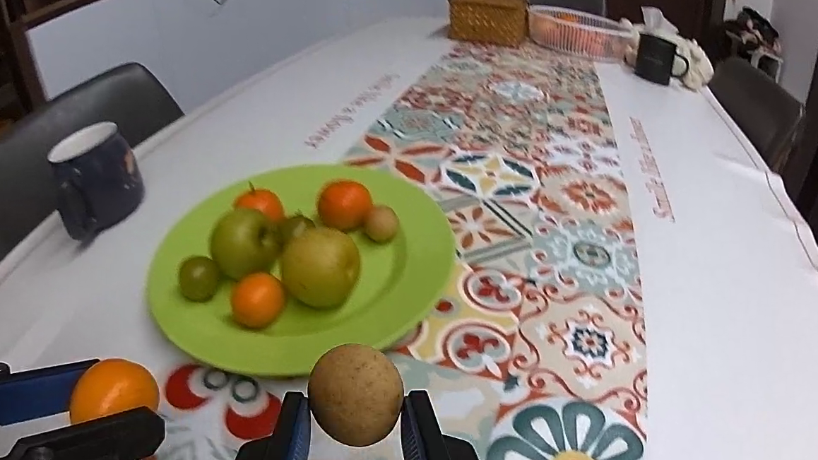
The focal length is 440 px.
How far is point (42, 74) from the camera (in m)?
0.71
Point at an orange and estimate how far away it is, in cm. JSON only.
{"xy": [113, 391], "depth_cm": 12.6}
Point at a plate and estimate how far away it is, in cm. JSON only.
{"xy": [420, 261], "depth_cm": 28.8}
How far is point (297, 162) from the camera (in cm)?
43.3
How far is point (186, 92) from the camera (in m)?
1.13
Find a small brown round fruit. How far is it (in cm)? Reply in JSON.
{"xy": [357, 395], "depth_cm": 10.9}
